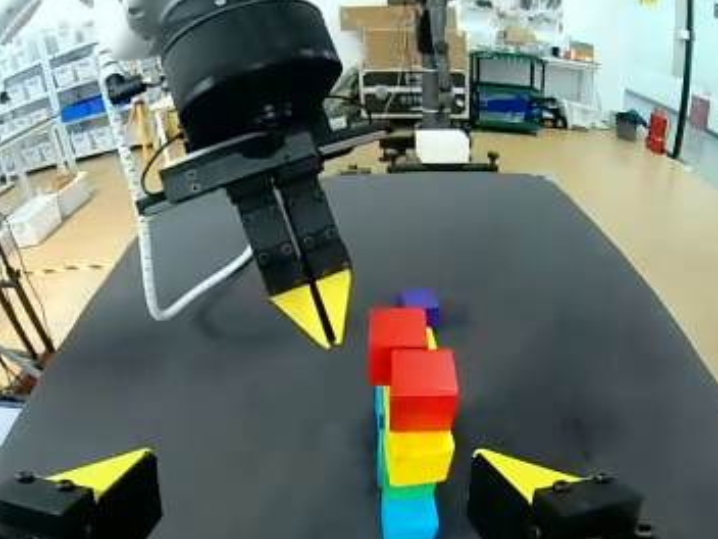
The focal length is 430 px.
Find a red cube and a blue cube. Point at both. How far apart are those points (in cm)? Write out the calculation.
Red cube: at (423, 393), depth ≈ 18.7 cm
Blue cube: at (408, 519), depth ≈ 22.0 cm
Difference in the image plane ≈ 8.2 cm
Depth difference = 22.0 − 18.7 = 3.3 cm
Distance = √(difference in the image plane² + depth difference²) = √(8.2² + 3.3²) = 8.8 cm
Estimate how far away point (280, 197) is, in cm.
21.9
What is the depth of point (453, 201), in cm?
61.1
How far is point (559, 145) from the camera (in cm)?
320.6
